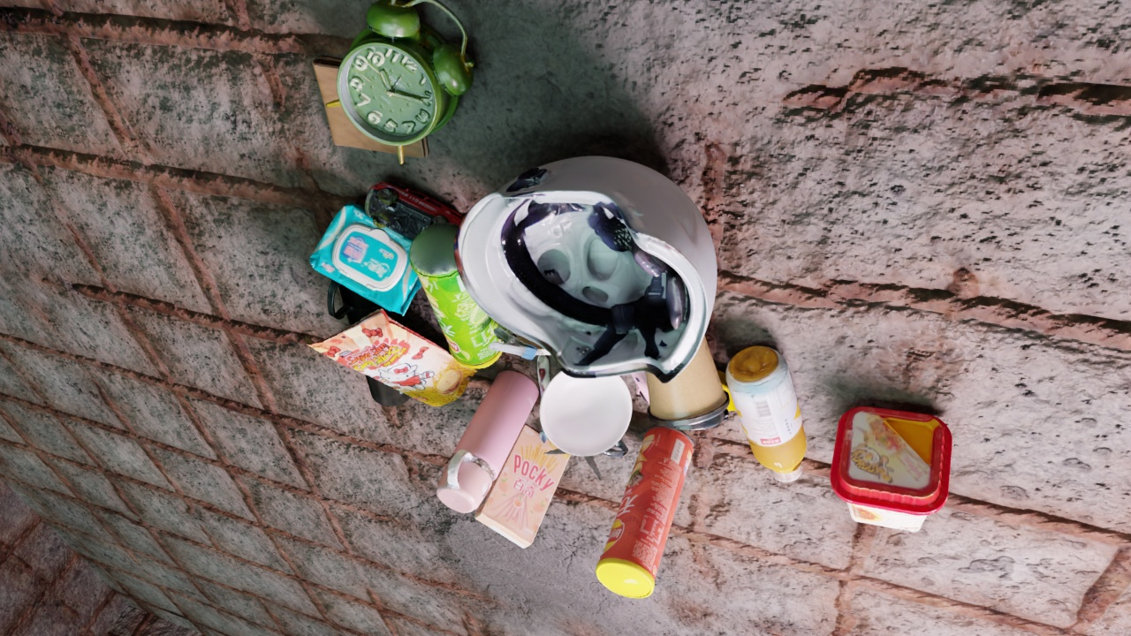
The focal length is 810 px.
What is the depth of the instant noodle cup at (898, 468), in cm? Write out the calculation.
Opposite edges: (890, 409), (890, 528)
Real span across the view ≈ 13.2 cm
Span in the image = 528 - 409 = 119 px
Distance from the camera = focal length × real span / span in the image = 810 × 13.2 / 119 = 89.8 cm
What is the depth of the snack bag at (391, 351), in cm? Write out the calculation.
Opposite edges: (338, 333), (462, 394)
Real span across the view ≈ 17.8 cm
Span in the image = √((462 - 338)² + (394 - 333)²) = 138 px
Distance from the camera = focal length × real span / span in the image = 810 × 17.8 / 138 = 104.5 cm
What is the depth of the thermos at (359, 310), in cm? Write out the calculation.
Opposite edges: (333, 281), (398, 406)
Real span across the view ≈ 19.0 cm
Span in the image = √((398 - 333)² + (406 - 281)²) = 141 px
Distance from the camera = focal length × real span / span in the image = 810 × 19.0 / 141 = 109.1 cm
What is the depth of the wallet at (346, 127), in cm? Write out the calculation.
Opposite edges: (314, 61), (425, 157)
Real span across the view ≈ 15.5 cm
Span in the image = √((425 - 314)² + (157 - 61)²) = 147 px
Distance from the camera = focal length × real span / span in the image = 810 × 15.5 / 147 = 85.4 cm
